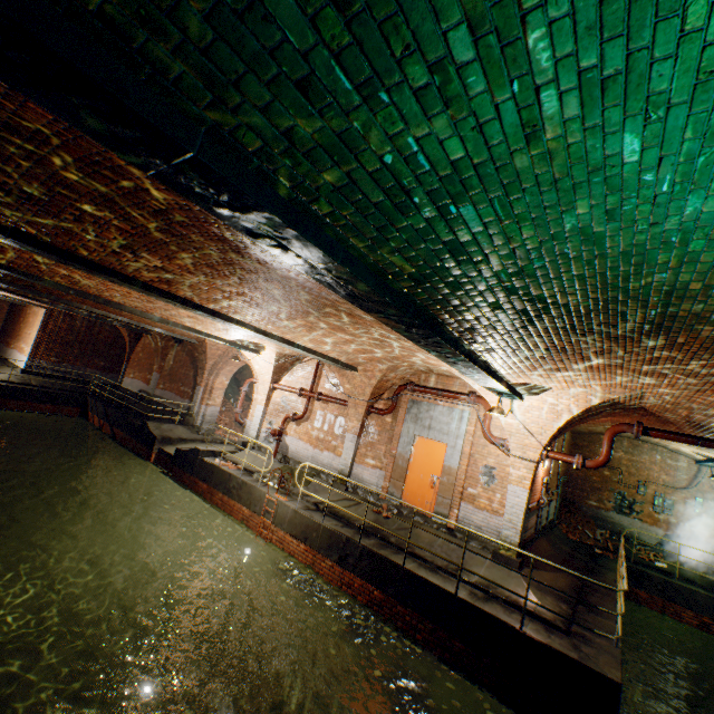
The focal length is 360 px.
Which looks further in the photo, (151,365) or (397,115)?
(151,365)

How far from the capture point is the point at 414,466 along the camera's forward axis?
35.4 ft

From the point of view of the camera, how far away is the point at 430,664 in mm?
7266

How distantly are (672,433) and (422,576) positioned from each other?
618 cm

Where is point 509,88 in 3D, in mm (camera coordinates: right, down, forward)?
(667, -1175, 1563)

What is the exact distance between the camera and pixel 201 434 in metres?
17.5

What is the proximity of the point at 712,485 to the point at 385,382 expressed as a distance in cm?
1406

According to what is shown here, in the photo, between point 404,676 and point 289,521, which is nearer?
point 404,676

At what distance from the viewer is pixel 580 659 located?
239 inches

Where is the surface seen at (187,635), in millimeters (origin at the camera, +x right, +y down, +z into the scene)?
(-5064, 8339, 10695)

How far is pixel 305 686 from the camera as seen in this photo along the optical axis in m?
8.68

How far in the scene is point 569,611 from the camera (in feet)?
24.9

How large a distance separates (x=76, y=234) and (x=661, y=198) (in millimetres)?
6428

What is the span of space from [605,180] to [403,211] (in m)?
1.15

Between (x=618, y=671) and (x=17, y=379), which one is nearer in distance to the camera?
(x=618, y=671)

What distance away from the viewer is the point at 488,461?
971 cm

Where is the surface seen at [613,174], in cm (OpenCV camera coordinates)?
(138, -98, 193)

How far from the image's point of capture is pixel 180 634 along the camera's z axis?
1074 cm

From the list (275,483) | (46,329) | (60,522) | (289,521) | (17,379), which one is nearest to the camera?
(289,521)

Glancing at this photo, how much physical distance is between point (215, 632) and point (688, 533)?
17638 mm

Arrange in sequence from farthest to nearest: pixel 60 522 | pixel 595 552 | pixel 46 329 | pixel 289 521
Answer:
pixel 46 329, pixel 60 522, pixel 595 552, pixel 289 521

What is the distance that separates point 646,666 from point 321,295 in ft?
56.6

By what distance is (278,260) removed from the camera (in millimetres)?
4152
